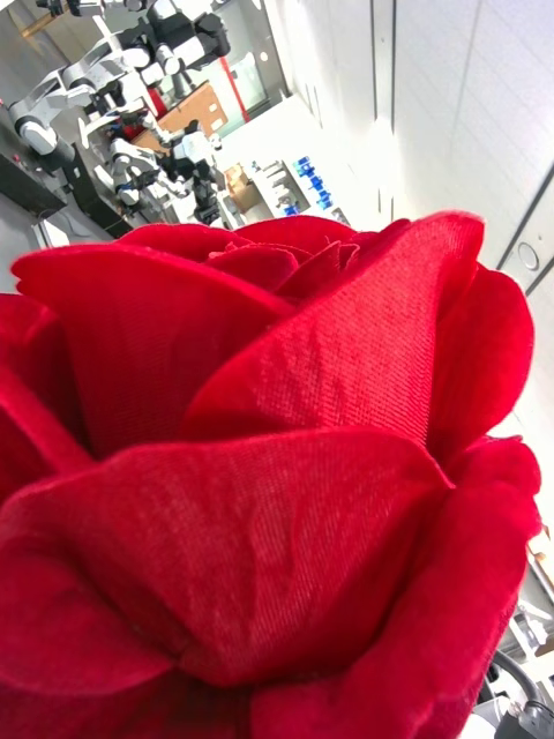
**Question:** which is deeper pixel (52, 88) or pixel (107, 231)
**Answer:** pixel (107, 231)

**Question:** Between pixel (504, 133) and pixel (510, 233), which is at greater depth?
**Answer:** pixel (510, 233)

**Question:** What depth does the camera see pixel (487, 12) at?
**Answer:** ~266 cm

